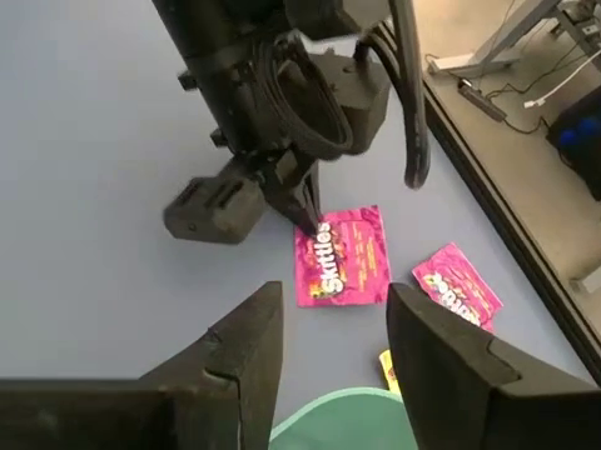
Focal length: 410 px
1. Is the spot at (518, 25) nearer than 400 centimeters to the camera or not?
yes
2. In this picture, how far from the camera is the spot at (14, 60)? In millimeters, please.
Depth: 290 millimeters.
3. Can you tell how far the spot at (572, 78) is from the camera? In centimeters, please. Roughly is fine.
Estimated at 227 centimeters.
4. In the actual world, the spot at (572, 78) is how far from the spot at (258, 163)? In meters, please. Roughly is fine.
Straight line: 2.68 meters.
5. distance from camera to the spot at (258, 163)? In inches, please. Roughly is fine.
It's 10 inches away.
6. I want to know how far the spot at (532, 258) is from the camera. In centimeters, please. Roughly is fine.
It's 39 centimeters away.
